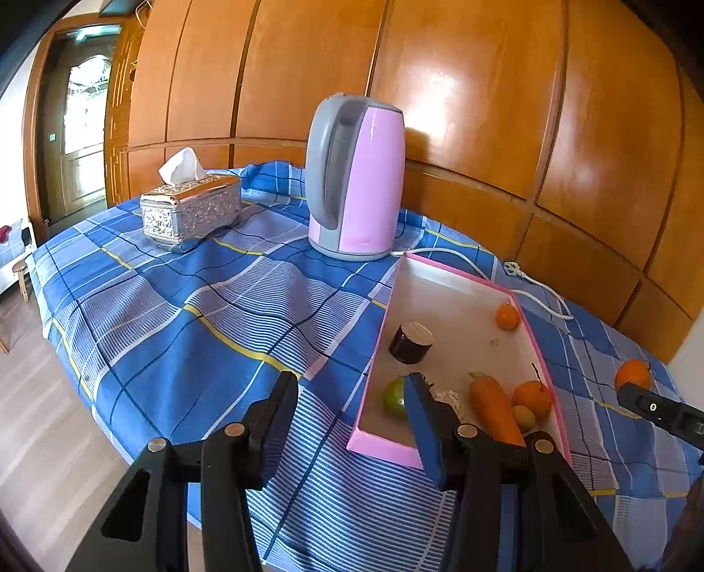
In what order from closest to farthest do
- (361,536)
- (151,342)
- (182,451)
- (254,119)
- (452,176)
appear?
1. (182,451)
2. (361,536)
3. (151,342)
4. (452,176)
5. (254,119)

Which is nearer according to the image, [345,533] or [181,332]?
[345,533]

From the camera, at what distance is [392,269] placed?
0.401 meters

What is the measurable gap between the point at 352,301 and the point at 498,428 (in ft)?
0.688

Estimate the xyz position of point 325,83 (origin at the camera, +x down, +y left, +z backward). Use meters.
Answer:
(-0.508, 0.052, -0.459)

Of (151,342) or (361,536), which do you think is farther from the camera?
(151,342)

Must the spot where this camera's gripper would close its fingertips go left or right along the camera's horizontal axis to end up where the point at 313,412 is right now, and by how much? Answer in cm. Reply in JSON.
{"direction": "left", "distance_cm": 2.5}

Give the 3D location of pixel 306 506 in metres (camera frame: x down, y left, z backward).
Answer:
(0.126, 0.026, -0.134)

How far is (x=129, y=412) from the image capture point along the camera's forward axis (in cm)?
15.4

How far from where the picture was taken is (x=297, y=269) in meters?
0.356

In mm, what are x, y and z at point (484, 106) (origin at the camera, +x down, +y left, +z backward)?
(-397, -271, -375)

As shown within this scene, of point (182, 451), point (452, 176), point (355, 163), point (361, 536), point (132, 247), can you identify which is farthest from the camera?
point (452, 176)

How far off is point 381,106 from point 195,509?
463mm

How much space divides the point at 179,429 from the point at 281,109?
2.273 feet

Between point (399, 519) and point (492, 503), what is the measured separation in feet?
0.404

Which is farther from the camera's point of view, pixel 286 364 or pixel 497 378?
pixel 497 378

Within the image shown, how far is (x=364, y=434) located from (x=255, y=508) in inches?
3.49

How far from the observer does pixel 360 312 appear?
0.994ft

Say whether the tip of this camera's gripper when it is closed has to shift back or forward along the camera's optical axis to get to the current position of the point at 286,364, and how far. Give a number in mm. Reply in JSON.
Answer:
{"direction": "forward", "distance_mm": 82}

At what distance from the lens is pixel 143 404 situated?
16.0cm

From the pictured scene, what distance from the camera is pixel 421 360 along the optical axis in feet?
0.808

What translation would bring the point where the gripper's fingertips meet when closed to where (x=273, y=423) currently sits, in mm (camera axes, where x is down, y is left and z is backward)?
(4, 25, 49)

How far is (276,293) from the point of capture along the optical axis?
0.969 ft

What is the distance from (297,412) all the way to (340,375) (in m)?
0.055

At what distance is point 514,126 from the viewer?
0.370 m

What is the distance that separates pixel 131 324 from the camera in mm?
223

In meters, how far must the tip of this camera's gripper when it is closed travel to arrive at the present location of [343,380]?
0.096
